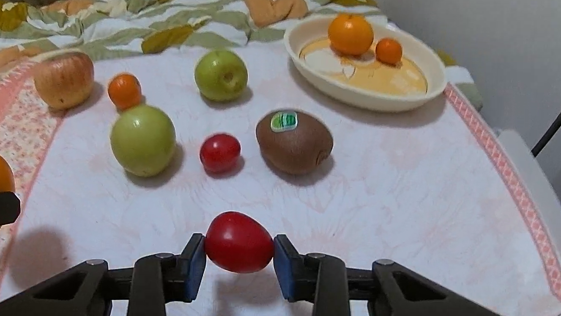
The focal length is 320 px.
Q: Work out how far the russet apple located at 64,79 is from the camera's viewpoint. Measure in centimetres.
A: ~28.9 centimetres
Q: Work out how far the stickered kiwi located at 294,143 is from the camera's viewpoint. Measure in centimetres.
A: ~22.8 centimetres
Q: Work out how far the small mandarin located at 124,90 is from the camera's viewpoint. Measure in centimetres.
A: ~29.9 centimetres
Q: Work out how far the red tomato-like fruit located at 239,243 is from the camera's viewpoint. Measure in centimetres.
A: ~13.3 centimetres
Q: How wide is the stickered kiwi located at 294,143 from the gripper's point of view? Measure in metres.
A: ~0.056 metres
